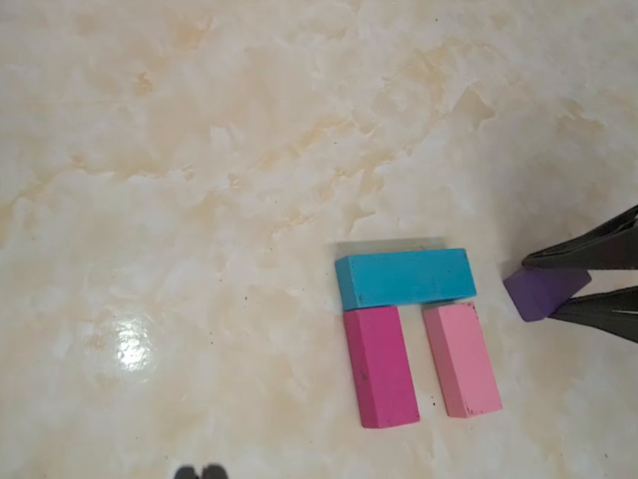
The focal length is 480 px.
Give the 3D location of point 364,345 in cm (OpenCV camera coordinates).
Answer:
(2.2, 5.5, 28.6)

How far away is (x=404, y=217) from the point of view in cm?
34.6

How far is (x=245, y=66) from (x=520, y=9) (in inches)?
11.38

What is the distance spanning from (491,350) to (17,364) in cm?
28.8

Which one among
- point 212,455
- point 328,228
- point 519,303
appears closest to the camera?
point 212,455

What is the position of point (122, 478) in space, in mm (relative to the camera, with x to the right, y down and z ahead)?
(-92, 105, 215)

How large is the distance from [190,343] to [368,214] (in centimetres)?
14.3

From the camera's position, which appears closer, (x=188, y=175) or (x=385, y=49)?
(x=188, y=175)

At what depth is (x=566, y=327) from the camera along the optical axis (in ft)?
1.291

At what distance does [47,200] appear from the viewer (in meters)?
0.226

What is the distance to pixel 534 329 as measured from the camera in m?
0.377

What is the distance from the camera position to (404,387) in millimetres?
292

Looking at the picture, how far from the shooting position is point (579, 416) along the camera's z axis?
0.375m

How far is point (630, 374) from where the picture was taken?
16.23 inches

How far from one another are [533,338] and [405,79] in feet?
0.627

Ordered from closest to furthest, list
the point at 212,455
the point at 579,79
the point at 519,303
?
the point at 212,455 → the point at 519,303 → the point at 579,79

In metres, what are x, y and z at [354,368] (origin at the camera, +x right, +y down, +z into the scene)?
(0.017, 0.068, 0.292)

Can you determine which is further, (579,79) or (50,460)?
(579,79)

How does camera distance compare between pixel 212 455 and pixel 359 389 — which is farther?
pixel 359 389

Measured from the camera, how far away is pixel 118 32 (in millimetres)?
271

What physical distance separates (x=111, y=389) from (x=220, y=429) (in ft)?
0.194

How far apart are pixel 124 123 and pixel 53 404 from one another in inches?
5.71

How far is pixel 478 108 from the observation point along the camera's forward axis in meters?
0.414
